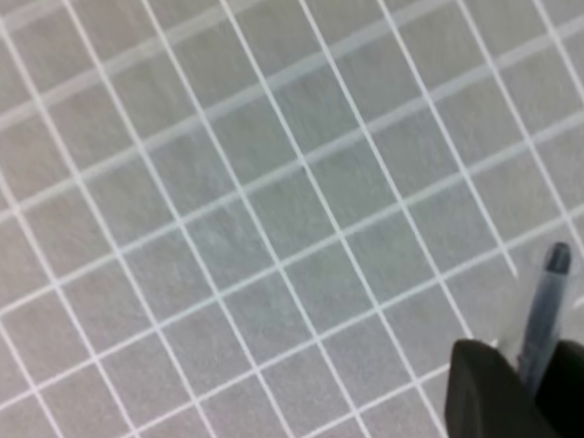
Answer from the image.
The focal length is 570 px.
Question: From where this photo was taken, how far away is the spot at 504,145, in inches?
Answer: 12.7 inches

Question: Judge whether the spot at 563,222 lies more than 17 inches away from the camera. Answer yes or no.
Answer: no

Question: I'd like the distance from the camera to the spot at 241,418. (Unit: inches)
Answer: 12.8 inches

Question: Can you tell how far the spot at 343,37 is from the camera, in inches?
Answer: 12.5 inches

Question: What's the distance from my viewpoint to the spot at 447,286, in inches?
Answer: 12.8 inches

